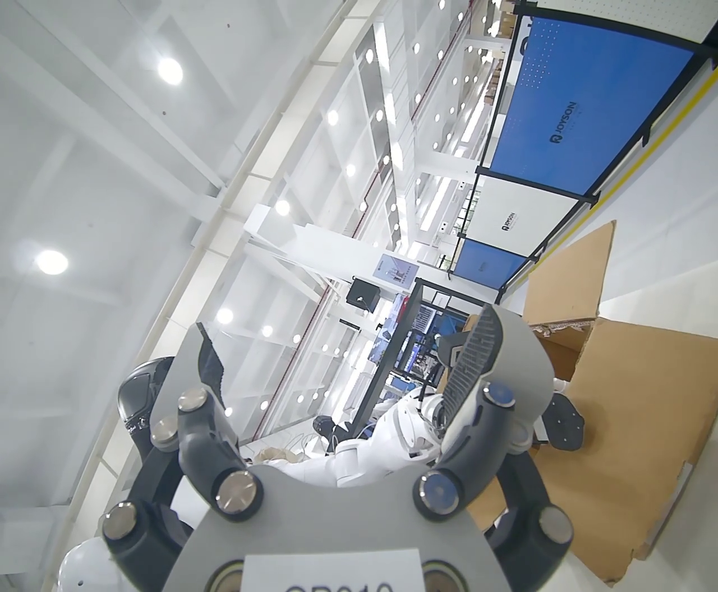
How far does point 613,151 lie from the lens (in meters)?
1.936

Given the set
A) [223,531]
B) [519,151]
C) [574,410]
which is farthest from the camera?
[519,151]

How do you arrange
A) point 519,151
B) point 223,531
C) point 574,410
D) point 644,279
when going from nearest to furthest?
1. point 223,531
2. point 574,410
3. point 644,279
4. point 519,151

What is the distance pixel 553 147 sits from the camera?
216.1 centimetres

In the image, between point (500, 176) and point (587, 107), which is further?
point (500, 176)

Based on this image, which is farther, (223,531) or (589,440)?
(589,440)

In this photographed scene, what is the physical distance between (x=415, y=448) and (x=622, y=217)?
8.156 ft

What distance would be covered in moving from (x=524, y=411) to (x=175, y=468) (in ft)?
0.327

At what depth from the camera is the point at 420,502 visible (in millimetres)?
55

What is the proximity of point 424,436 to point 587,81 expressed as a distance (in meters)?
2.526

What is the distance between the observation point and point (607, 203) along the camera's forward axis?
2157 mm

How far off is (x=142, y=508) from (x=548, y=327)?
562mm

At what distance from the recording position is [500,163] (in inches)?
102.64

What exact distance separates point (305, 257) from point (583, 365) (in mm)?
4662

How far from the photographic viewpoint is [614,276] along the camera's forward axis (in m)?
1.685

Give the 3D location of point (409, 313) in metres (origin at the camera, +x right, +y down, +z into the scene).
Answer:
(0.268, 0.089, 1.213)

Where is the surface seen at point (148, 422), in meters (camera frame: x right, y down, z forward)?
(-0.409, 0.263, 0.549)

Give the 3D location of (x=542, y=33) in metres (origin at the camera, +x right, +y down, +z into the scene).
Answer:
(1.226, -1.650, 1.519)

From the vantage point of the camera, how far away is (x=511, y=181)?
8.842 ft

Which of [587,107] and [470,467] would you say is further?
[587,107]

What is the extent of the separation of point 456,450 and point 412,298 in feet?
3.761

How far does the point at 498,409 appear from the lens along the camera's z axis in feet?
0.228

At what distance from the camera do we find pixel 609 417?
27.4 cm
